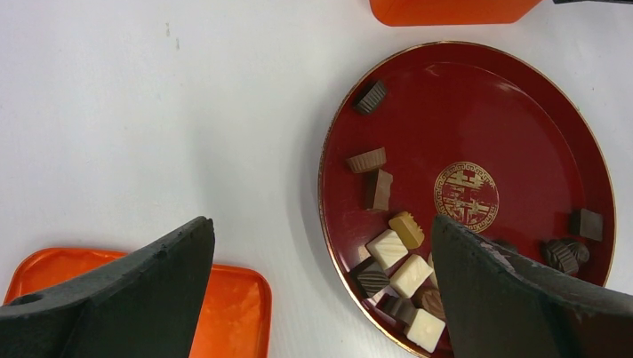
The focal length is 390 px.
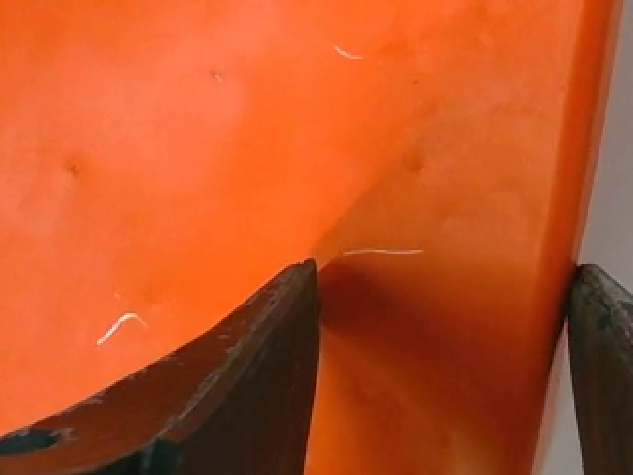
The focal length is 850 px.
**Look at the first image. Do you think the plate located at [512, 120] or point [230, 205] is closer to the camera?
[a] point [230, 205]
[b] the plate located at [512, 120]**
a

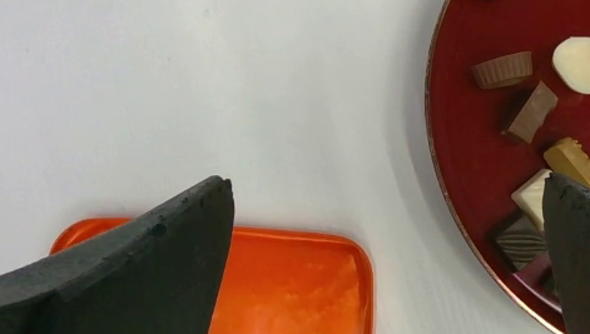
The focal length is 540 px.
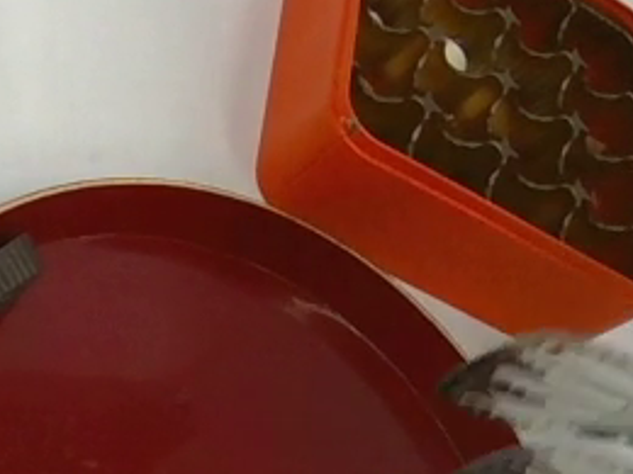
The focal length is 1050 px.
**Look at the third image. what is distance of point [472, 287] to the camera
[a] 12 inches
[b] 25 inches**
a

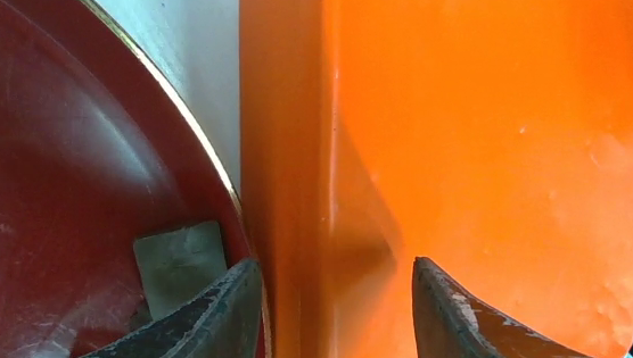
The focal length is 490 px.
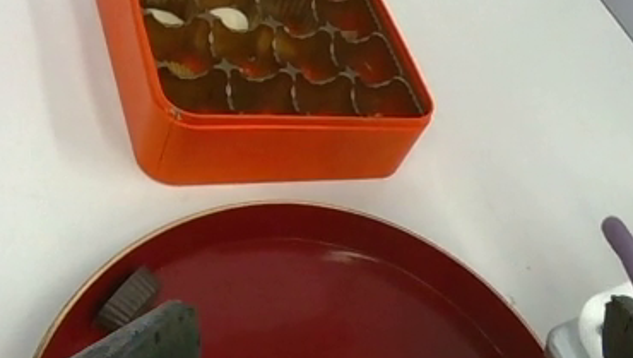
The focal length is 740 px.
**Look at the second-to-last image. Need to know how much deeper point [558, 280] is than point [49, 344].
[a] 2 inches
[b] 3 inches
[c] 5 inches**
a

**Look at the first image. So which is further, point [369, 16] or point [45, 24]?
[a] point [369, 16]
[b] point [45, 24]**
a

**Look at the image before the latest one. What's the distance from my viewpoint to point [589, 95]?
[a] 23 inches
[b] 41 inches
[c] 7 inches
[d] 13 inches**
c

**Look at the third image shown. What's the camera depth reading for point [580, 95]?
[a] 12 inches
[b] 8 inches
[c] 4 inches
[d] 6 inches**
a

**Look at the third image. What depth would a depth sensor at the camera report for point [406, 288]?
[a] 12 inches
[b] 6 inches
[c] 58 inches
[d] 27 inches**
a

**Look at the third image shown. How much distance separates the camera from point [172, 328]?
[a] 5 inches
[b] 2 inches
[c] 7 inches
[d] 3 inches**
a

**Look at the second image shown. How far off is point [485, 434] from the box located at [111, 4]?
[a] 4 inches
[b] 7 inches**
a

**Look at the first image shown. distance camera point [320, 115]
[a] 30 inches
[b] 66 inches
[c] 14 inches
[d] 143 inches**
c

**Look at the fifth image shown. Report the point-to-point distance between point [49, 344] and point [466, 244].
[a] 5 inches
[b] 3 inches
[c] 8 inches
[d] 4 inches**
a

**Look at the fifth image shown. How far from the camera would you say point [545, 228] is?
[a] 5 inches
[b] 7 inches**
b

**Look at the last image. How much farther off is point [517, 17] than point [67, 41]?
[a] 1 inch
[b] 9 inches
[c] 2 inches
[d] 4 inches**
b

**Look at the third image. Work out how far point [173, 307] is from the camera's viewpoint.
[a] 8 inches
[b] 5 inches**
b

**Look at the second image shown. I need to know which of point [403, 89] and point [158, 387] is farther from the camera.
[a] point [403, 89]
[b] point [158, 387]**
a

